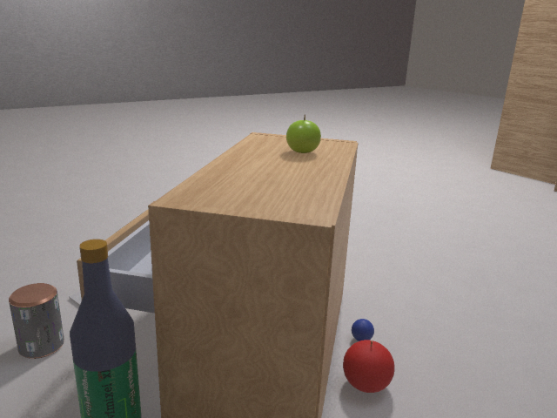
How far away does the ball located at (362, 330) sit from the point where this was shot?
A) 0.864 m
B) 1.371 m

A

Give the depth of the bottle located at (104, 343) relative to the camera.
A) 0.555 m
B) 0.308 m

A

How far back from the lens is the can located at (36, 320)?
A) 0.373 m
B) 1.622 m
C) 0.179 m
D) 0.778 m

D

